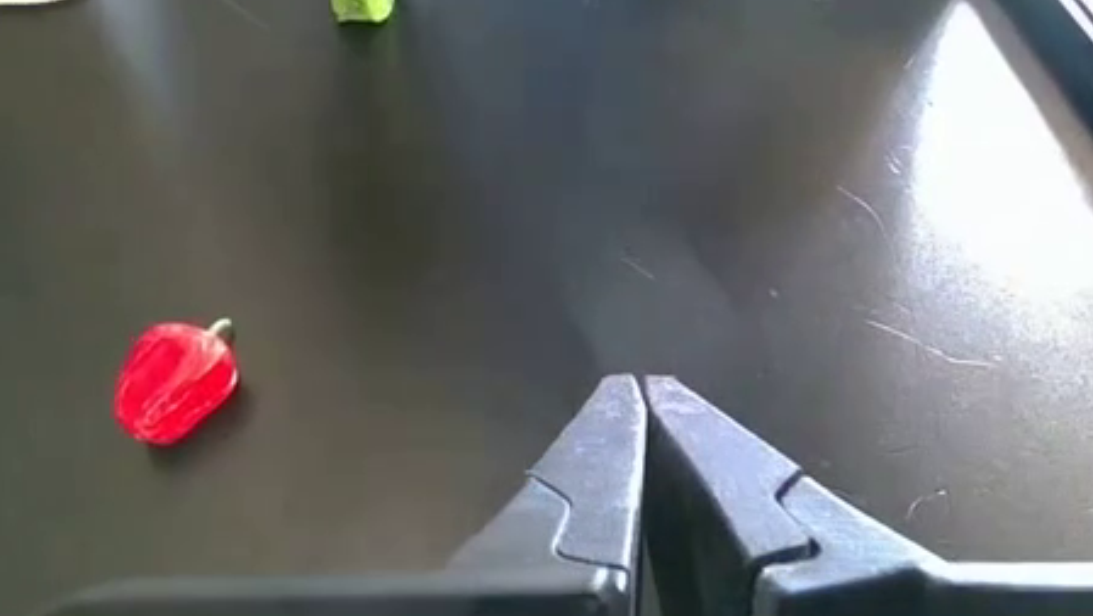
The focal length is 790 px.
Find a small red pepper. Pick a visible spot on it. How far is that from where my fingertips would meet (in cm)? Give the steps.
Where the fingertips would meet: pixel (654, 407), depth ≈ 10.9 cm
Small red pepper: pixel (181, 366), depth ≈ 23.7 cm
Ahead = object depth − fingertip depth = 23.7 − 10.9 = 12.8 cm
Right of the fingertips ≈ -13.0 cm
Down from the fingertips ≈ 1.0 cm
Straight-line distance = √(ahead² + right² + down²) = √(12.8² + (-13.0)² + 1.0²) = 18.3 cm
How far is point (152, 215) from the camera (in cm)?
29.3
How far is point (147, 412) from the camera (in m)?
0.230
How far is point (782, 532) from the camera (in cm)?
6.4
